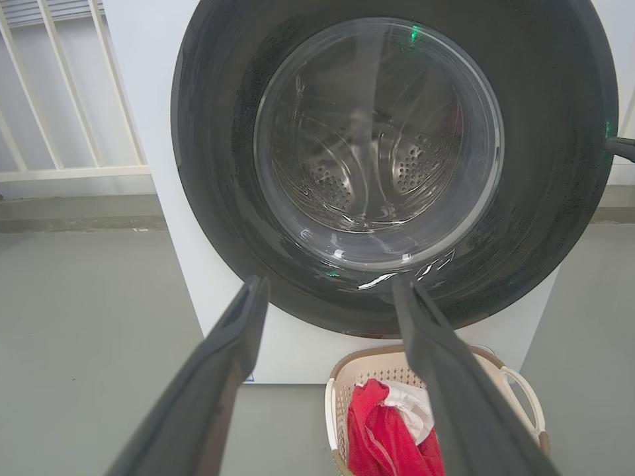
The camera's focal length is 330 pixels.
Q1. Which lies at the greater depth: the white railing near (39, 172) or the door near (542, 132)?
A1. the white railing

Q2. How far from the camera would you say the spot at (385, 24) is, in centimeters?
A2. about 33.1 centimeters

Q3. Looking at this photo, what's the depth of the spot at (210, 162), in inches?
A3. about 16.2 inches

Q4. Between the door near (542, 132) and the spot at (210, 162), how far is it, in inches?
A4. about 15.5 inches

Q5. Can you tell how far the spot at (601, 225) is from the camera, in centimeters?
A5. about 118.1 centimeters

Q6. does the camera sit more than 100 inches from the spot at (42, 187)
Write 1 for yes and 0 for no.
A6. 0

